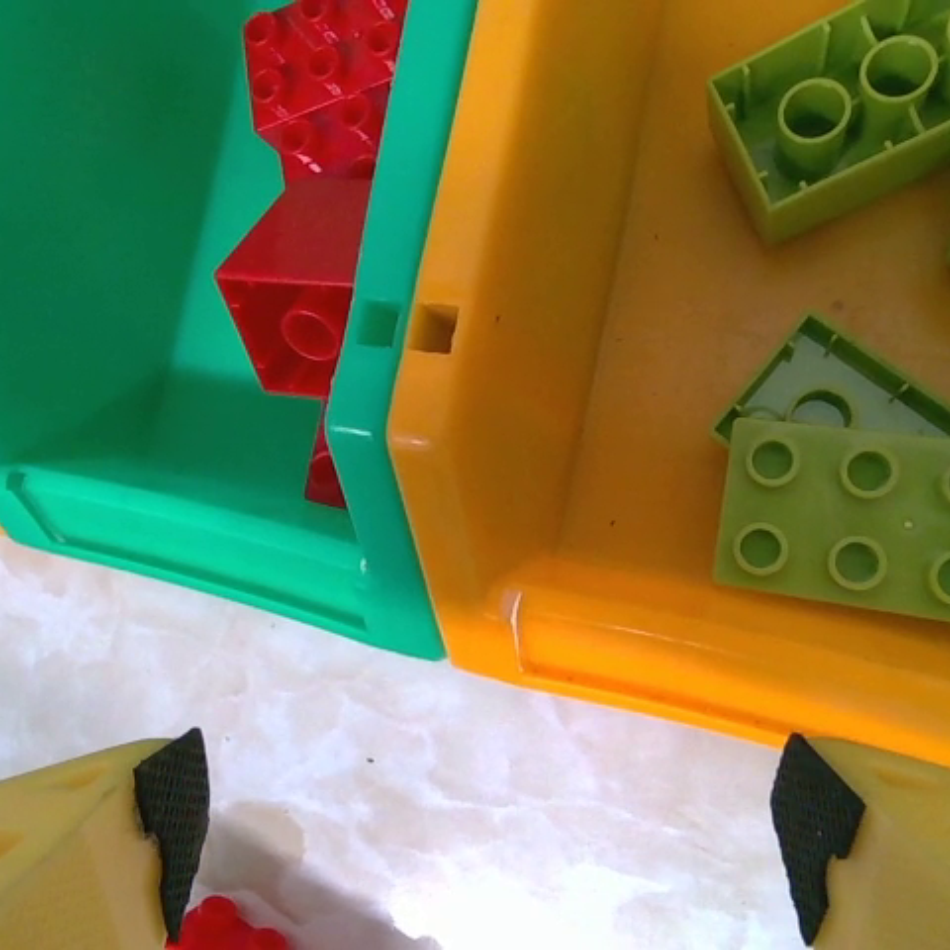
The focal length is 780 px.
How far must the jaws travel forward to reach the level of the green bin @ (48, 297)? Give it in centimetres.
11.4 centimetres
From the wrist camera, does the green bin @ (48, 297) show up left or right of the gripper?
left
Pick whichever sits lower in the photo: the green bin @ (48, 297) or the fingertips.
the fingertips
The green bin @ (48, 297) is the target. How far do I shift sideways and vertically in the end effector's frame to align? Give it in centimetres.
left 10.2 centimetres; up 3.3 centimetres
